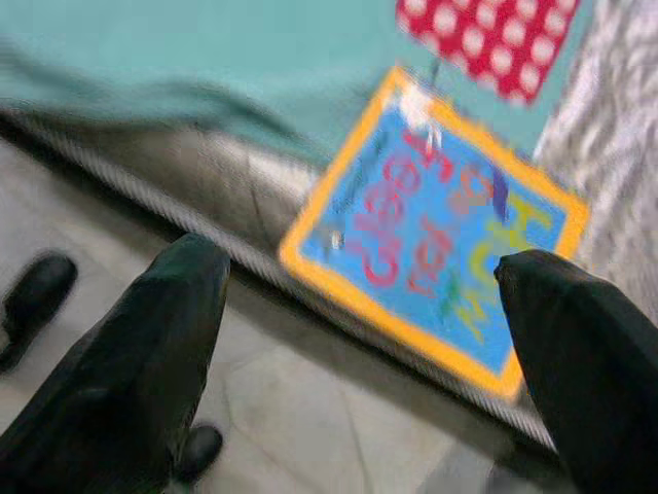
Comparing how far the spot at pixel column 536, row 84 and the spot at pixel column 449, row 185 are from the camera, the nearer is the spot at pixel column 449, row 185.
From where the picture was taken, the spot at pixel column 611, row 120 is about 36 cm away.
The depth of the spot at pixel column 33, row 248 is 63 cm.
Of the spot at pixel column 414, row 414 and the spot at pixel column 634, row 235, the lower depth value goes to the spot at pixel column 634, row 235.
